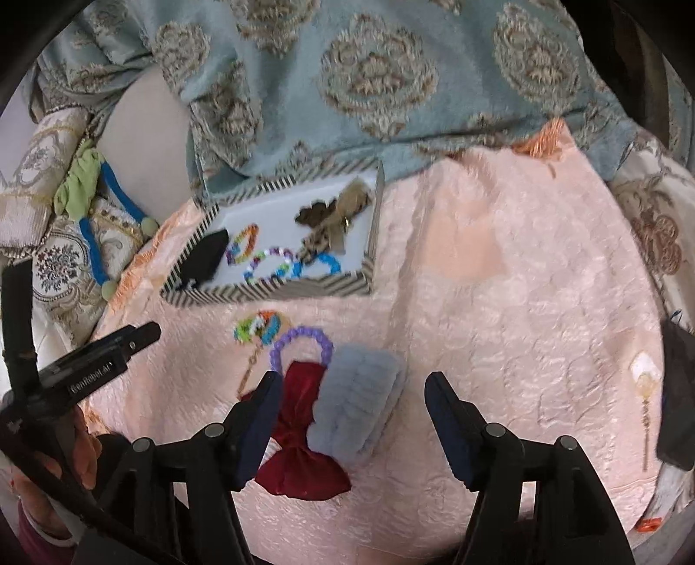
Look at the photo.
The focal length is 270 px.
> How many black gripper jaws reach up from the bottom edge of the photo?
Two
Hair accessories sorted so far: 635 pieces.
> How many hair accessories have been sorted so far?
635 pieces
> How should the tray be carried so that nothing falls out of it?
Keep it level and move it slowly so the loose accessories don't slide out.
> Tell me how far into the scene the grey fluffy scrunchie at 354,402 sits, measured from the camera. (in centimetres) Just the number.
16.1
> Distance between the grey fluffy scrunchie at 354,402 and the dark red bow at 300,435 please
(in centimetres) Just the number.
5.3
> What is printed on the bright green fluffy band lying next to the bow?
The fluffy band is pale blue-grey, not green, and looks plain.
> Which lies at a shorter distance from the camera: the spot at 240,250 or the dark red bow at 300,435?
dark red bow at 300,435
